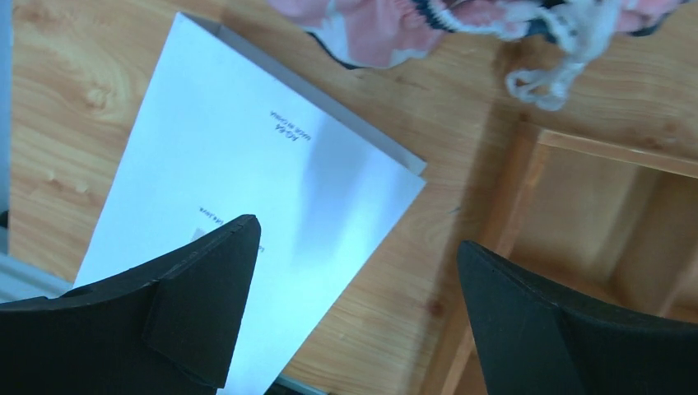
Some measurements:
Tell me which of point 5,211 and point 189,109 sits nearer to the lens.
point 189,109
Compare the depth of point 31,17 and point 477,40. Which is farther?
point 31,17
Distance of point 497,95 from camera < 100 mm?
nope
What is the distance between point 189,109 and point 5,211, measured point to point?
242 mm
What's the depth of point 392,90 in this frame?
214 mm
Compute the depth of point 467,114 in camera coordinates.
211 mm
